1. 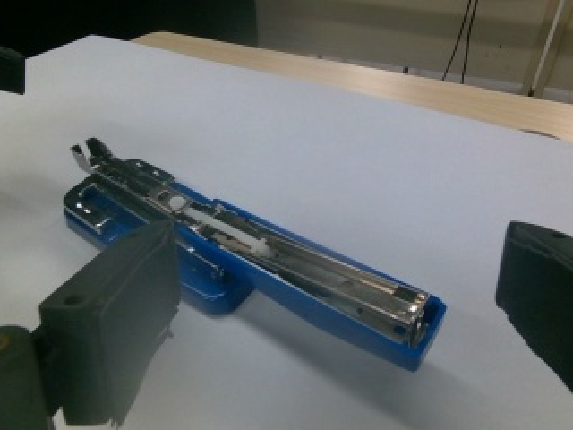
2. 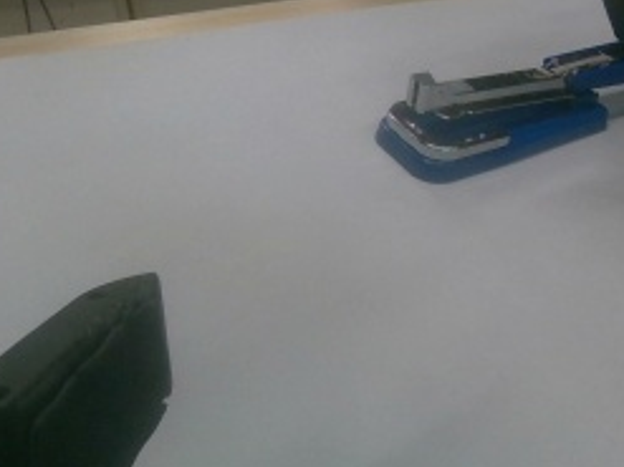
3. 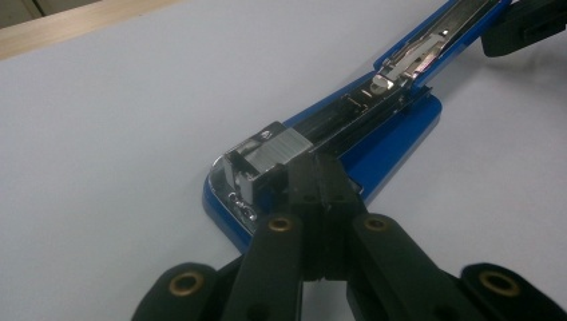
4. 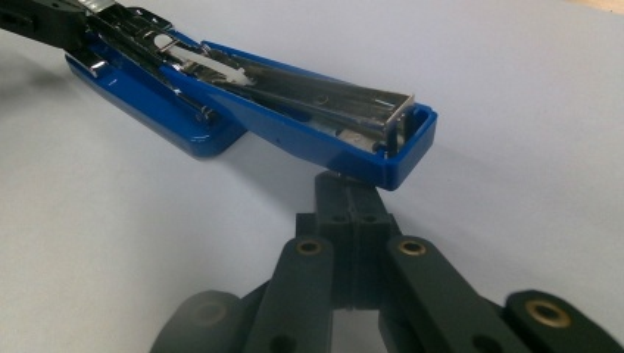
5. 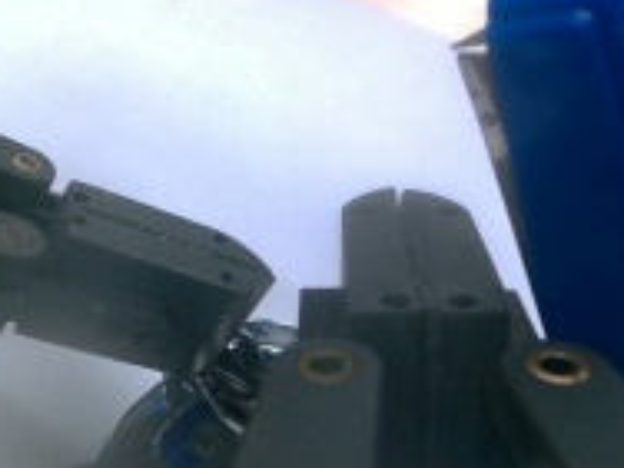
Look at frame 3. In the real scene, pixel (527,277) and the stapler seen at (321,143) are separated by 0.099 metres, point to point.
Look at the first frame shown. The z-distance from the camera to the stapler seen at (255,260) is 0.155 metres.
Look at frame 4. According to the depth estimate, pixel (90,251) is 0.122 metres from the camera.
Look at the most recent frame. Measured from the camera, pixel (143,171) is 0.229 metres away.
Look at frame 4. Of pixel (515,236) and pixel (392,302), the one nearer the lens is pixel (392,302).
